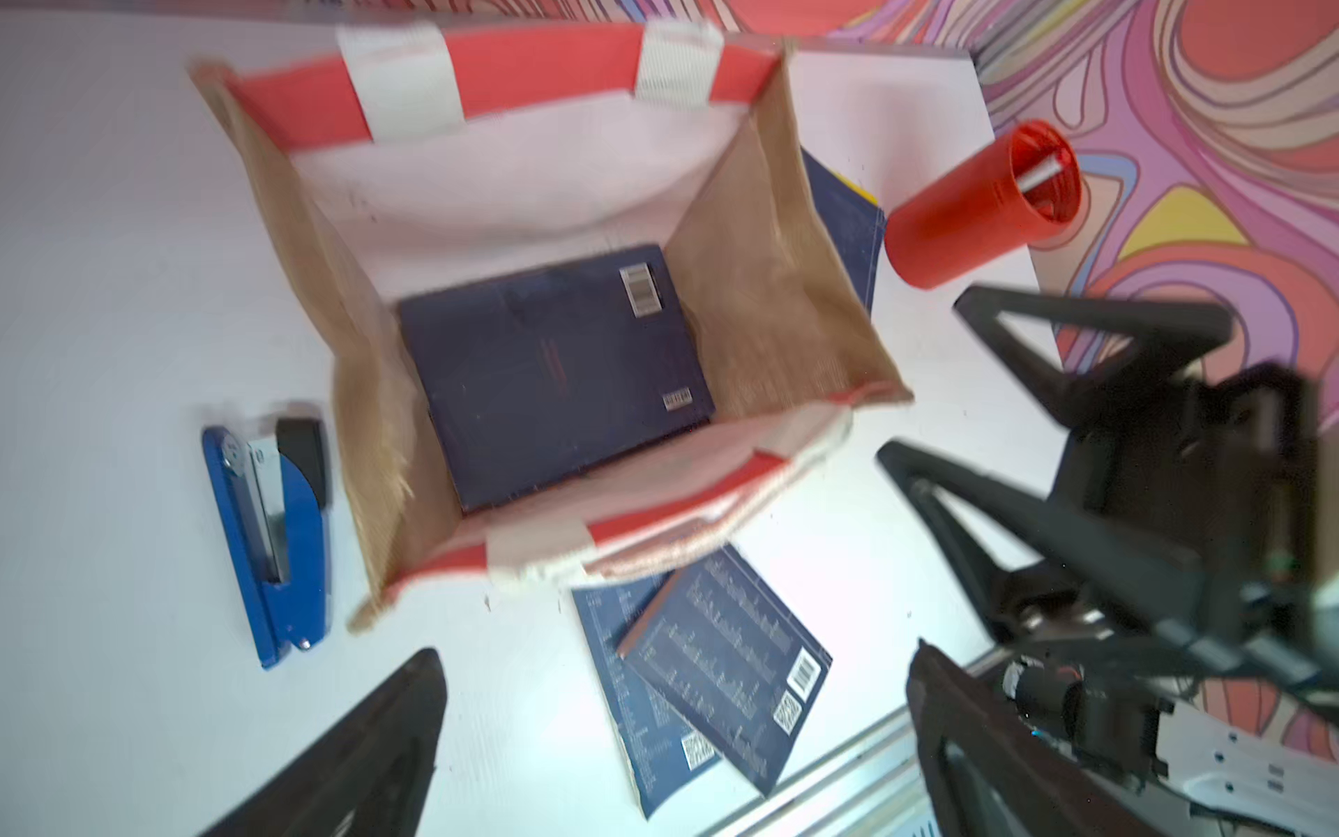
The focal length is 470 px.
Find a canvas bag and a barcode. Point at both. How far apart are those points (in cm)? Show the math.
Canvas bag: at (453, 158), depth ≈ 22.6 cm
Barcode: at (639, 286), depth ≈ 38.7 cm
Gap in the image plane ≈ 8.1 cm
Depth gap = 38.7 − 22.6 = 16.1 cm
Total distance = √(gap in the image plane² + depth gap²) = √(8.1² + 16.1²) = 18.0 cm
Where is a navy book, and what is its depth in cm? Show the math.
Position in the image: (718, 646)
Edges: (661, 589), (803, 723)
Size in the image = √((803 − 661)² + (723 − 589)²) = 195 px
Actual size ≈ 19.1 cm
Depth = focal length × actual size / size in the image = 470 × 19.1 / 195 = 46.0 cm
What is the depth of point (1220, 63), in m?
0.513
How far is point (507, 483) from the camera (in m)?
0.341
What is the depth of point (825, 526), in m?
0.489
